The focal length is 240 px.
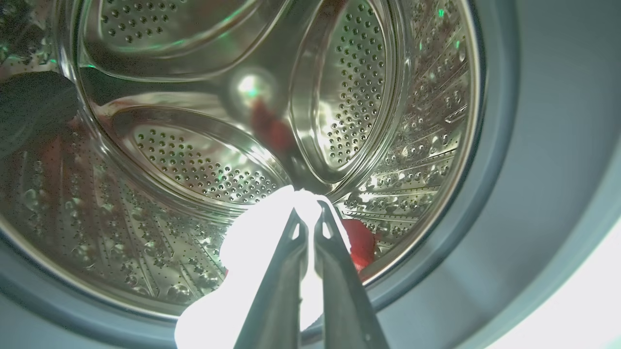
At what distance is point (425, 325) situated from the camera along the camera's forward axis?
0.163 m

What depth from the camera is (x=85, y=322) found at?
0.156 metres

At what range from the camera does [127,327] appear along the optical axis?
175 millimetres

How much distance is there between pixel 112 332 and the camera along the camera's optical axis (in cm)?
16.5

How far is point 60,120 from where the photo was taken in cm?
22.1

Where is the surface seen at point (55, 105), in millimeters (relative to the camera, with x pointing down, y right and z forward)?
(-62, -240, 210)

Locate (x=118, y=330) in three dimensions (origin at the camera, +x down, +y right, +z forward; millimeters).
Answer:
(118, -143, 168)

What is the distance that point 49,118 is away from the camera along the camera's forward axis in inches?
8.06

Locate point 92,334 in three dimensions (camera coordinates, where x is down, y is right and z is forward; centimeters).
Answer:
(11.2, -15.0, 15.3)

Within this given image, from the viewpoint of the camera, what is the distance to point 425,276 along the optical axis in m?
0.170

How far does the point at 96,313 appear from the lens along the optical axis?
0.166 metres

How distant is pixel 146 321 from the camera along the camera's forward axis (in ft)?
0.624
